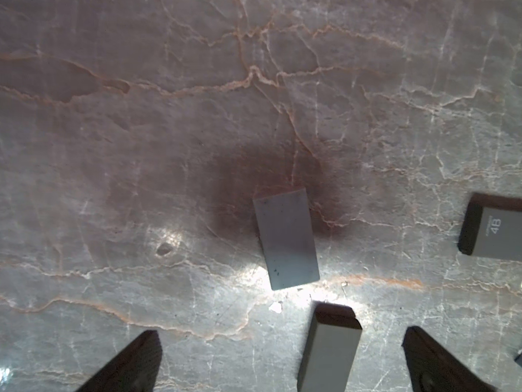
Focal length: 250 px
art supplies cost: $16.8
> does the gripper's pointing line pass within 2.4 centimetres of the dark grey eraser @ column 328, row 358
No.
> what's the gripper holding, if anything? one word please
nothing
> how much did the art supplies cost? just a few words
$16.8 for the supplies
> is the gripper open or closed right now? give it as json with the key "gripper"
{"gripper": "open"}
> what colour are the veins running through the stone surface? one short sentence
the veins are mostly a pale orangey tan.
